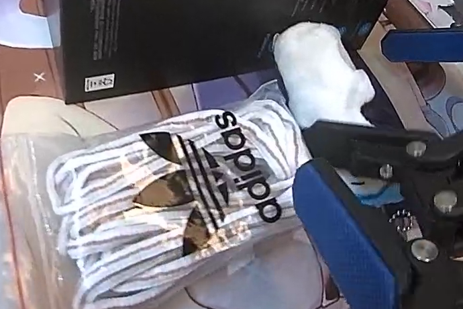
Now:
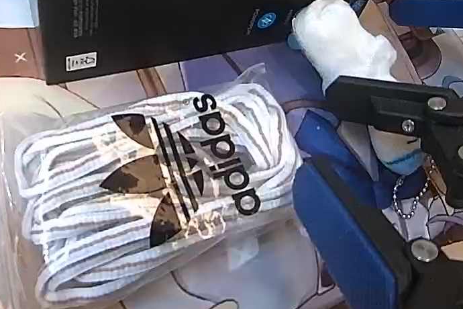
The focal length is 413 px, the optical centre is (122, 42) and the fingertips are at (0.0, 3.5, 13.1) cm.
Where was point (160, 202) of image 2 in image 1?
[189, 214]
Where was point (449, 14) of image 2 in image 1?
[442, 48]
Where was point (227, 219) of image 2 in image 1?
[251, 227]
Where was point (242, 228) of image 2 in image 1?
[257, 238]
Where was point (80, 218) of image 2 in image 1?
[114, 232]
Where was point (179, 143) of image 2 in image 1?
[204, 158]
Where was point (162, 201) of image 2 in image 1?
[191, 213]
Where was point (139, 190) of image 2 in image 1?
[169, 204]
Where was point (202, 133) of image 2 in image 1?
[224, 148]
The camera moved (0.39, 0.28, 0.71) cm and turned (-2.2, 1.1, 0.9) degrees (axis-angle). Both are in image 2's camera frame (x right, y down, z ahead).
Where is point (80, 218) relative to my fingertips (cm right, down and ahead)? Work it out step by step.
Same point in image 1: (114, 232)
Lens distortion: too large to triangulate
Depth by eye ~ 12.0 cm
Right of the camera ~ -1.3 cm
Down from the camera ~ 5.5 cm
Offset = (right, down, depth) - fingertips = (-1.3, 5.5, 12.0) - (0.0, 3.5, 13.1) = (-1.3, 2.0, -1.1) cm
Between the fingers? maybe
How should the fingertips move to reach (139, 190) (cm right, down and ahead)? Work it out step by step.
Same point in image 1: (169, 204)
Lens distortion: too large to triangulate
Depth by eye ~ 12.3 cm
Right of the camera ~ 0.5 cm
Down from the camera ~ 4.6 cm
Offset = (right, down, depth) - fingertips = (0.5, 4.6, 12.3) - (0.0, 3.5, 13.1) = (0.5, 1.1, -0.8) cm
Between the fingers? yes
